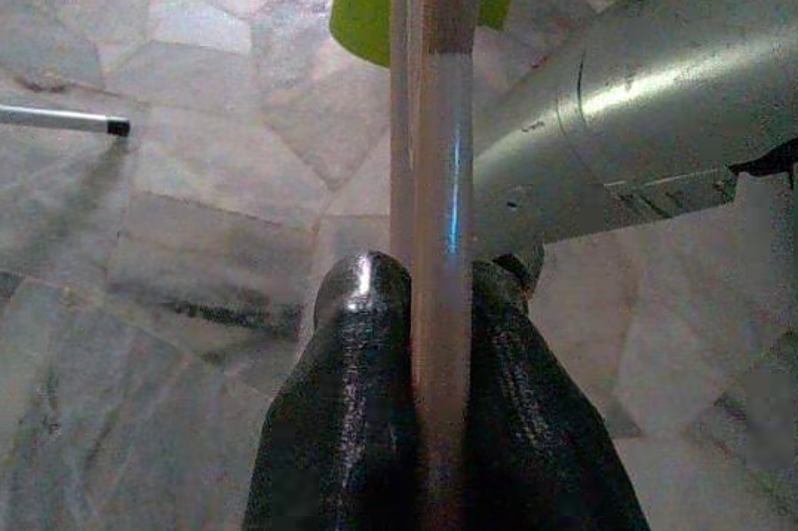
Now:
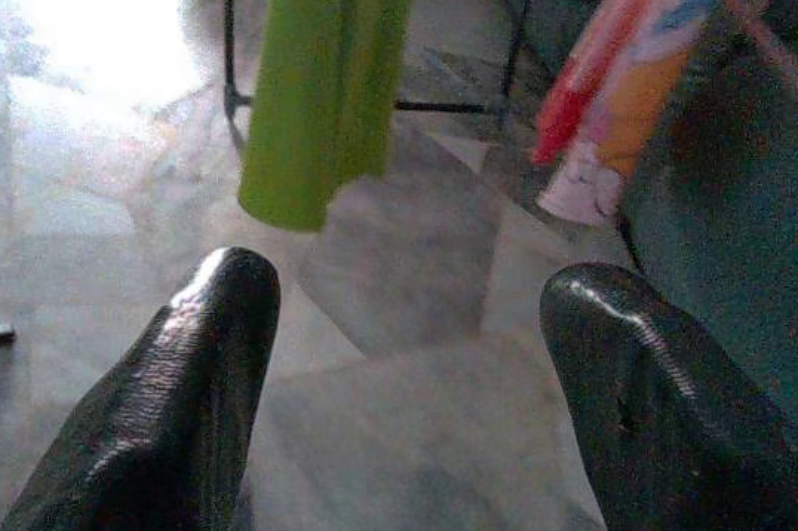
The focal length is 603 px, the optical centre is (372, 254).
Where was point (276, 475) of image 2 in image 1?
hidden
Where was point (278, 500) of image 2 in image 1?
hidden
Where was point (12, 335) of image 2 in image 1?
[128, 127]
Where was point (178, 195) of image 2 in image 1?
[299, 21]
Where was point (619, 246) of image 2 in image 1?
hidden
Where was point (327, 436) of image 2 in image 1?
hidden
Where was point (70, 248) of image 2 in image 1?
[190, 58]
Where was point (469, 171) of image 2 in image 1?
hidden
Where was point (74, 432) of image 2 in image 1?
on the gripper
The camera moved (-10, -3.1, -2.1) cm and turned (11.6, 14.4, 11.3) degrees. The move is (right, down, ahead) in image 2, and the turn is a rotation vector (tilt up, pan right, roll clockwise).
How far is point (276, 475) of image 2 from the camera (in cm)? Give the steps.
In image 1: hidden, so can't triangulate
Depth ≈ 73.7 cm
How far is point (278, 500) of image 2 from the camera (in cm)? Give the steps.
In image 1: hidden, so can't triangulate
Depth ≈ 71.8 cm
